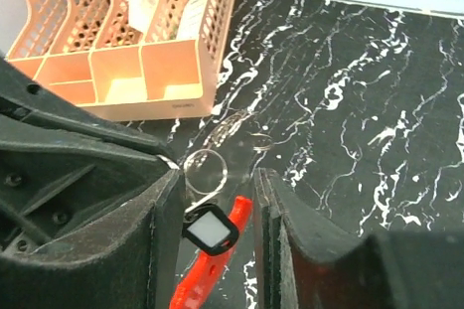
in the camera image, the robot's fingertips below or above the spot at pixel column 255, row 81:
below
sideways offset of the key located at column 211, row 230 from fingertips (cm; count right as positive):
-0.5
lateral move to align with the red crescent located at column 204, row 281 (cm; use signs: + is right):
-1.1
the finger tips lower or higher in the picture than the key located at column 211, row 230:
higher
